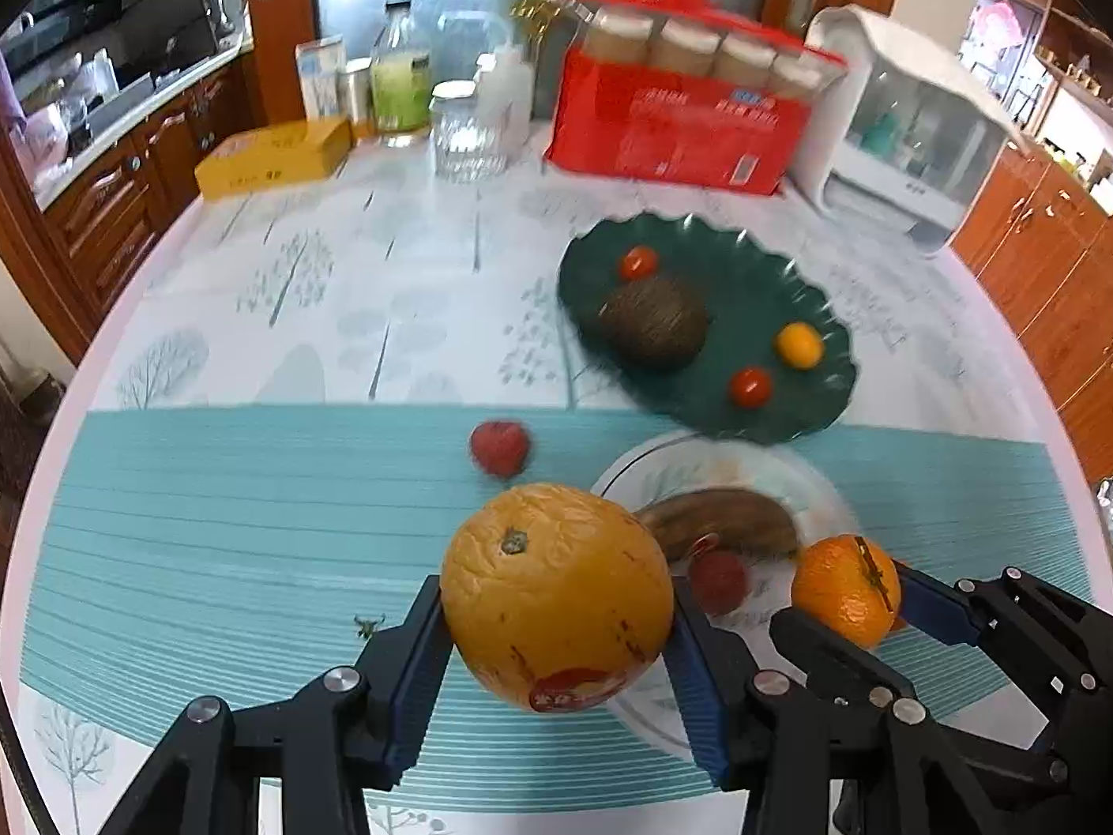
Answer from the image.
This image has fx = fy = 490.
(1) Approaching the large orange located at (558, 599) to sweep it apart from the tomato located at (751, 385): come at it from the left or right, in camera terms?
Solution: Right
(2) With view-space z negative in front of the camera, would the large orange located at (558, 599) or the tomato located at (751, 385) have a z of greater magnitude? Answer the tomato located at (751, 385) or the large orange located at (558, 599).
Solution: The tomato
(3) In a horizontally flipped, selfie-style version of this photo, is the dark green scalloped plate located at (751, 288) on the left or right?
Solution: Left
